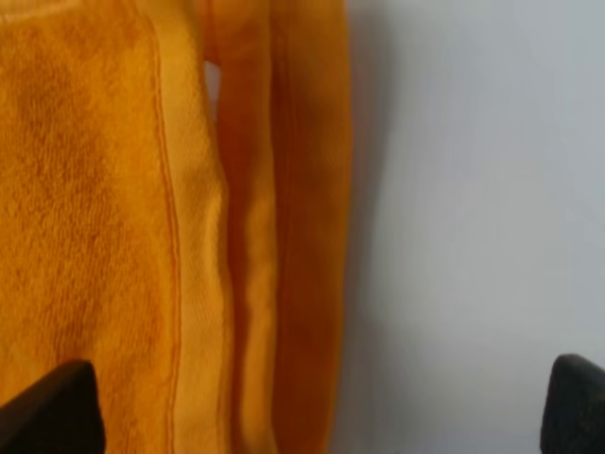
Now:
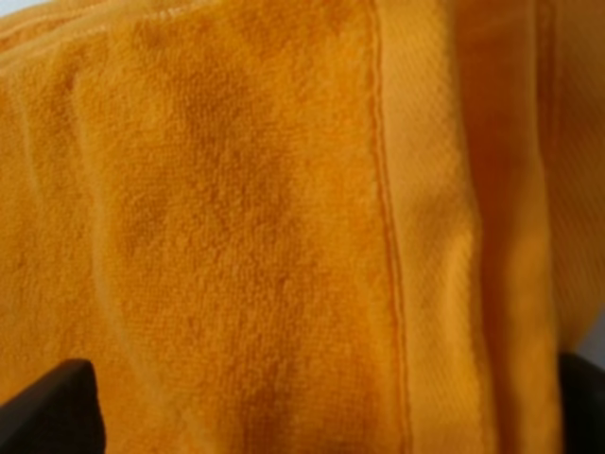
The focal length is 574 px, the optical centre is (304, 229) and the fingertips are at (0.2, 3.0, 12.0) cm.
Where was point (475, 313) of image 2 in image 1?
[221, 250]
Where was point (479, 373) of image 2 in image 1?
[223, 290]
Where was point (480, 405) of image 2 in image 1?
[223, 312]
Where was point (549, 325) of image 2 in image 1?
[272, 259]
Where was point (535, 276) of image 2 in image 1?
[263, 226]
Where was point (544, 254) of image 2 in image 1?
[270, 212]
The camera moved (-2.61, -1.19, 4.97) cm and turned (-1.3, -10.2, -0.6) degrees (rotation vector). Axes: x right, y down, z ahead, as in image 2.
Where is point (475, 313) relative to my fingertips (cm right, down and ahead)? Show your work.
Same point in image 1: (221, 250)
Lens distortion: small
Without the rotation = (221, 250) rotated by (1.3, 10.2, 0.6) degrees = (324, 236)
Disparity in x = 324 − 475 = -151 px
Pixels from centre = 324 − 304 = 20 px
Depth = (focal length × move right − pixels from centre × move ahead) / disparity = (574 × (-2.61) − 20 × 4.97) / (-151) = (-1498.14 − 99.4) / (-151) = -1597.54 / (-151) = 10.6 cm
Right of the camera = (x − centre x) × depth / focal length = (475 − 304) × 10.6 / 574 = 3.2 cm
Down from the camera = (y − centre y) × depth / focal length = (313 − 229) × 10.6 / 574 = 1.6 cm
Offset = (right, down, depth) − fingertips = (3.2, 1.6, 10.6) − (0.2, 3.0, 12.0) = (3.0, -1.4, -1.4) cm
Between the fingers? no
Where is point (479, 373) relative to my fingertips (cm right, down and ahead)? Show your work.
Same point in image 1: (223, 290)
Lens distortion: small
Without the rotation = (223, 290) rotated by (1.3, 10.2, 0.6) degrees = (325, 276)
Disparity in x = 325 − 479 = -154 px
Pixels from centre = 325 − 304 = 21 px
Depth = (focal length × move right − pixels from centre × move ahead) / disparity = (574 × (-2.61) − 21 × 4.97) / (-154) = (-1498.14 − 104.37) / (-154) = -1602.51 / (-154) = 10.4 cm
Right of the camera = (x − centre x) × depth / focal length = (479 − 304) × 10.4 / 574 = 3.2 cm
Down from the camera = (y − centre y) × depth / focal length = (373 − 229) × 10.4 / 574 = 2.6 cm
Offset = (right, down, depth) − fingertips = (3.2, 2.6, 10.4) − (0.2, 3.0, 12.0) = (3.0, -0.4, -1.6) cm
Between the fingers? maybe
